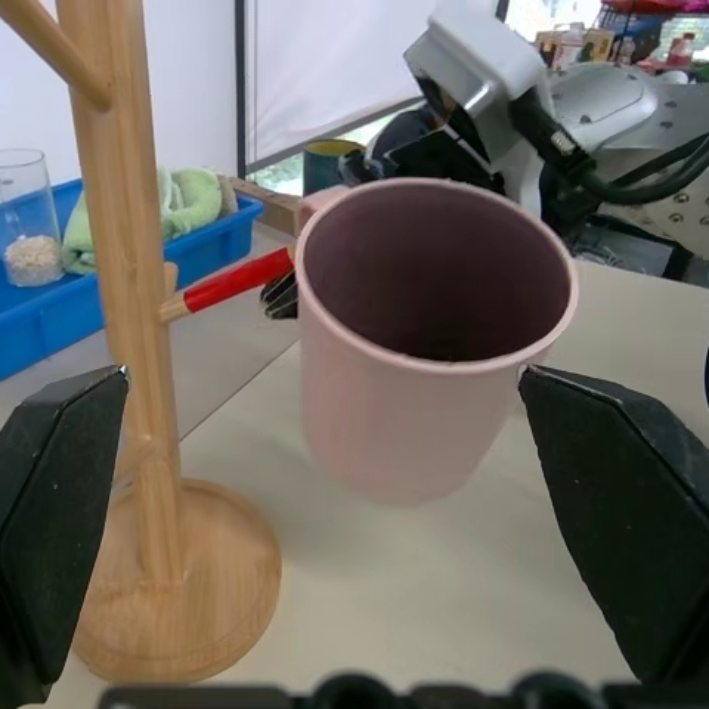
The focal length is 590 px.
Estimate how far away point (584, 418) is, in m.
0.082
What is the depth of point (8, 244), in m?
0.574
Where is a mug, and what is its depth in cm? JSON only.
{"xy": [406, 372], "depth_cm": 15.5}
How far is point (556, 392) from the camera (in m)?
0.090
